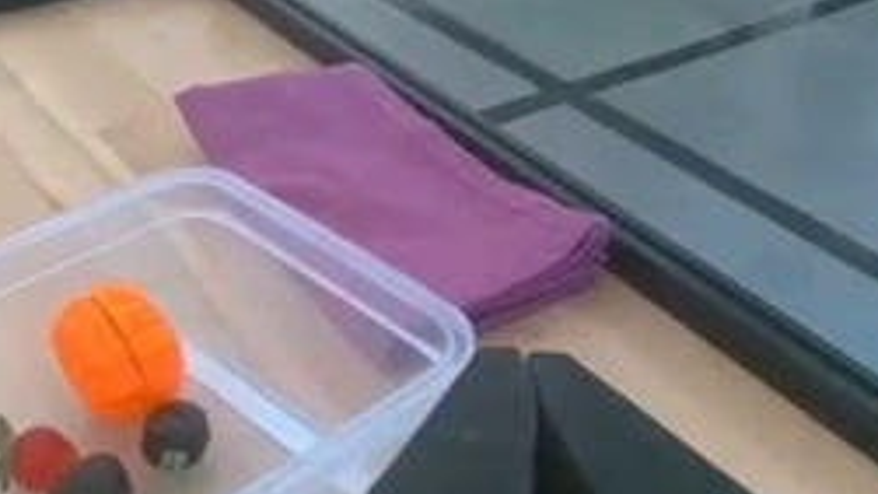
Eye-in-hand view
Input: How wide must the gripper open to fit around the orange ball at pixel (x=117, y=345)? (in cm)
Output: Approximately 4.3 centimeters.
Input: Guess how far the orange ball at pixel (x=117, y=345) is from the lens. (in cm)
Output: Depth: 40.8 centimeters.
